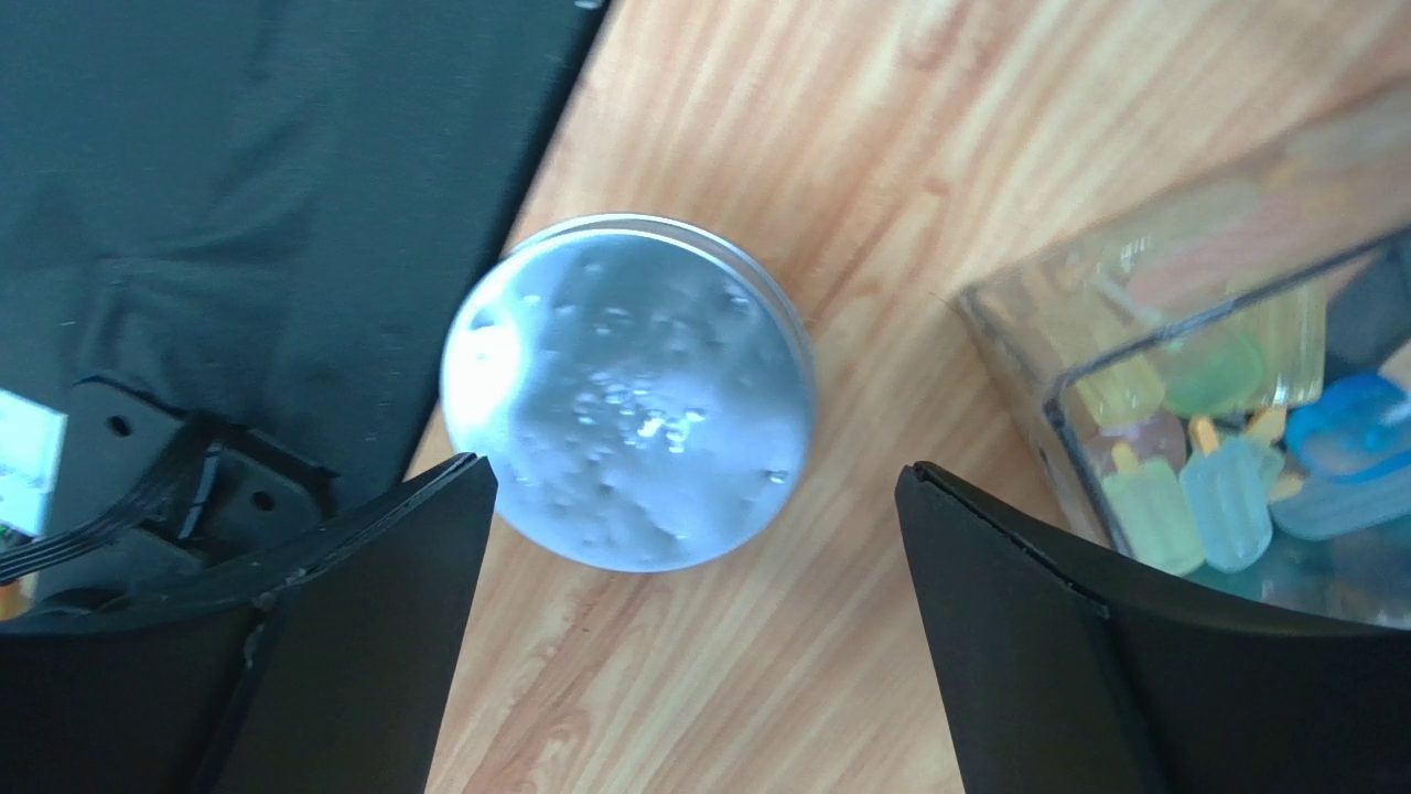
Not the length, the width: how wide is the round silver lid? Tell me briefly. 8.5 cm or so.
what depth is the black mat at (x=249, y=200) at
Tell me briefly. The depth is 16.1 cm.
